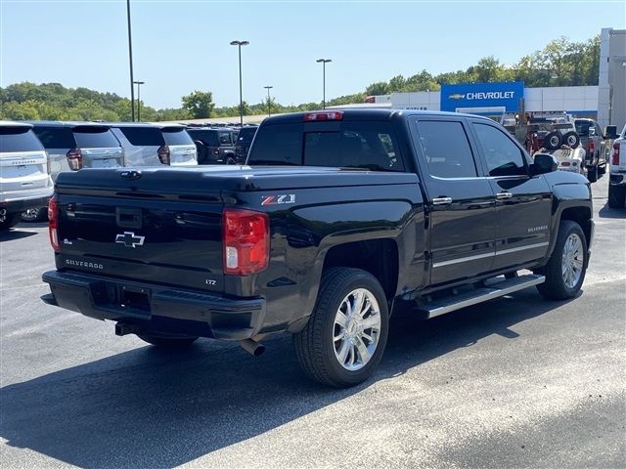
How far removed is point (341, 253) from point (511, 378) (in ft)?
5.00

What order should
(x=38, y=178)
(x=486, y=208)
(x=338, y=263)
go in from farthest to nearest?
1. (x=38, y=178)
2. (x=486, y=208)
3. (x=338, y=263)

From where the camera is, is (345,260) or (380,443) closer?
(380,443)

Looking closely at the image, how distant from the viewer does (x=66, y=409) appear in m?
4.88

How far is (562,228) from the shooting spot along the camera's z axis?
7.77 meters

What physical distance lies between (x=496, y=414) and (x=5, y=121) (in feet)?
35.6

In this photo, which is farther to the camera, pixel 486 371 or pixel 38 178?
pixel 38 178

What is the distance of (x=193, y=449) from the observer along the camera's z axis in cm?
420

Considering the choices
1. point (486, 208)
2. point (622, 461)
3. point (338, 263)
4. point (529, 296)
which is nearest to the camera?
point (622, 461)

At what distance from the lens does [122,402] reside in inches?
197

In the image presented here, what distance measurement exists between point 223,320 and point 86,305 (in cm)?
118

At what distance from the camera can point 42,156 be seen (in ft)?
42.7

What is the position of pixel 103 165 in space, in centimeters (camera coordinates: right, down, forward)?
(-423, -139, 1493)

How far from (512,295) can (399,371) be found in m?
3.13

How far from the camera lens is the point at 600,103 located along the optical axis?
49125 millimetres

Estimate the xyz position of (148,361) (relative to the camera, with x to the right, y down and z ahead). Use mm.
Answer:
(-1321, 1015, 5938)

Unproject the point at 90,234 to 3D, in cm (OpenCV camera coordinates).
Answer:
(-152, 0, 507)

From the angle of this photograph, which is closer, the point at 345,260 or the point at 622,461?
the point at 622,461

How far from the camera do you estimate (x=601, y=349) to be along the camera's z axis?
6082 millimetres

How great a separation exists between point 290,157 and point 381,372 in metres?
2.13

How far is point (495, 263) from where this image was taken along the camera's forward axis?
6.66 meters

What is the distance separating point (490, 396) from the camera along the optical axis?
5.01m

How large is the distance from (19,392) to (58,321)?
1987mm
